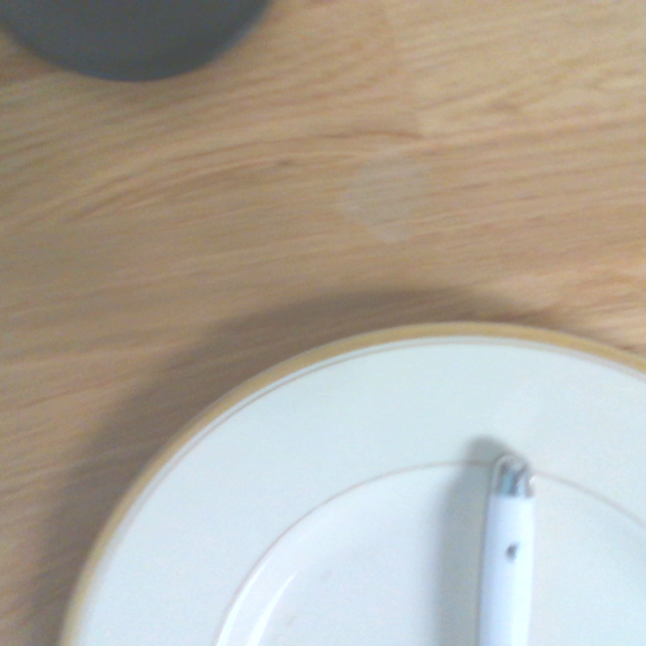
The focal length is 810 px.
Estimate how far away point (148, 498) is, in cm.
24.1
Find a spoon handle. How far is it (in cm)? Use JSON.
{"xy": [505, 539], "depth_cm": 24.4}
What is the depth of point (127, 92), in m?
0.269
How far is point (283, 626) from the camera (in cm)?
25.2
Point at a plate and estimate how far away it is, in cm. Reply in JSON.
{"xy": [311, 456], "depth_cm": 24.4}
